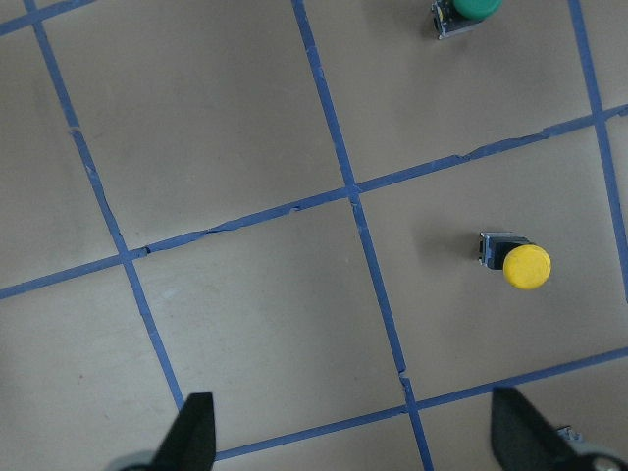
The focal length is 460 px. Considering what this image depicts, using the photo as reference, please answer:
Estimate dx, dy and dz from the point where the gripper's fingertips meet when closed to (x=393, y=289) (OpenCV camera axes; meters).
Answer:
(0.067, -0.003, 0.301)

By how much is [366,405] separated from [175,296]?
0.759ft

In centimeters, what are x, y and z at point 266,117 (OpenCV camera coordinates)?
(-4.7, -11.3, 43.5)

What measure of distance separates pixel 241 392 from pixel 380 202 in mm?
249

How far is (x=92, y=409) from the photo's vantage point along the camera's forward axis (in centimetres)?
49.5

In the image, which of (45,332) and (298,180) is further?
(45,332)

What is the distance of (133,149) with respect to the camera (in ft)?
1.456

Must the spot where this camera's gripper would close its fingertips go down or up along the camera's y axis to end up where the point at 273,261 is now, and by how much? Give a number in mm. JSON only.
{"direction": "up", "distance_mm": 32}

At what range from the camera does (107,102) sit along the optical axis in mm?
437

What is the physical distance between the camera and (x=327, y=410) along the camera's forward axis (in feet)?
1.600

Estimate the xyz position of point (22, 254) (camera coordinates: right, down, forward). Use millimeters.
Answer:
(-301, 20, 466)

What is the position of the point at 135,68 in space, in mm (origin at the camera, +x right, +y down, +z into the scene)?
(-170, -158, 430)

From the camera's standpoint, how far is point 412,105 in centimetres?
42.9

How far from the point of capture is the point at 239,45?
0.424 m

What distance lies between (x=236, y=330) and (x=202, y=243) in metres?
0.097

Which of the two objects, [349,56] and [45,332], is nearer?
[349,56]

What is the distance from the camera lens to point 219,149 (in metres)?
0.441

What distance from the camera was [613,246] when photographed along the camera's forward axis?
447 mm

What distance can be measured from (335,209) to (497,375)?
0.797 ft

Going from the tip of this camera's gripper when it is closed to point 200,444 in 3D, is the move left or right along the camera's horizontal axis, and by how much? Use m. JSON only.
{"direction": "left", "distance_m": 0.044}

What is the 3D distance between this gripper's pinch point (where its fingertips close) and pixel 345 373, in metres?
0.331

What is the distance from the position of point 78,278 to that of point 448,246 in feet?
1.237

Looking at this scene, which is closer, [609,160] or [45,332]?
[609,160]

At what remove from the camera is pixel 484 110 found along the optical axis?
428 millimetres

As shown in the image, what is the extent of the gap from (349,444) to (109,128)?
41.0 centimetres
